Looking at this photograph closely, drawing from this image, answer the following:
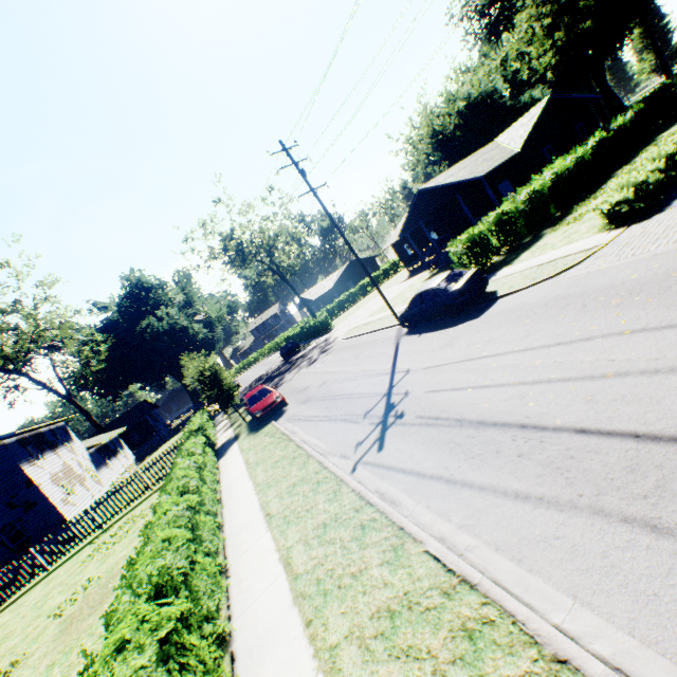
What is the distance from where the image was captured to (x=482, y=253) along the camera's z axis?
1780 centimetres

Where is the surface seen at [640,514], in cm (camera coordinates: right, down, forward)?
(322, 188, 361)

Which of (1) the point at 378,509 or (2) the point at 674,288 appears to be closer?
(1) the point at 378,509

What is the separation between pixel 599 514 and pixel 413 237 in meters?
39.3

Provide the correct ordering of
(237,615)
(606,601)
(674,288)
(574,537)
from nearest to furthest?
(606,601) → (574,537) → (237,615) → (674,288)

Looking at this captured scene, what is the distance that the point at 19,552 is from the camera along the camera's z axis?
854 inches

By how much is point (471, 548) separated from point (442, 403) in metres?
4.12

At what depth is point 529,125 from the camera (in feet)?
85.0

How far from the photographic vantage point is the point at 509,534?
432 cm

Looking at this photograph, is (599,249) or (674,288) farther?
(599,249)

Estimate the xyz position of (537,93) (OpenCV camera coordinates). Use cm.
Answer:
(2857, -3509, 4850)

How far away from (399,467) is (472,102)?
6232cm

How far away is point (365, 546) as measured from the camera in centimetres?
552

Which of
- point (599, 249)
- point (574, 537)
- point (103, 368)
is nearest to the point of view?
point (574, 537)

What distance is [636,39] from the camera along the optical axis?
237 ft

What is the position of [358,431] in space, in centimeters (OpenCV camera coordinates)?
(58, 275, 1004)

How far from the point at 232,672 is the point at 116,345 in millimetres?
60484

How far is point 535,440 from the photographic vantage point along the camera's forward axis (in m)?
5.43

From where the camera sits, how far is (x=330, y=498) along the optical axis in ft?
24.4

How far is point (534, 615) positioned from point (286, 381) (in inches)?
979

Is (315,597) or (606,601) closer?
(606,601)

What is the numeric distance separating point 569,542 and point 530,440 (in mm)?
1880

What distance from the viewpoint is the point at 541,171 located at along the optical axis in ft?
85.5
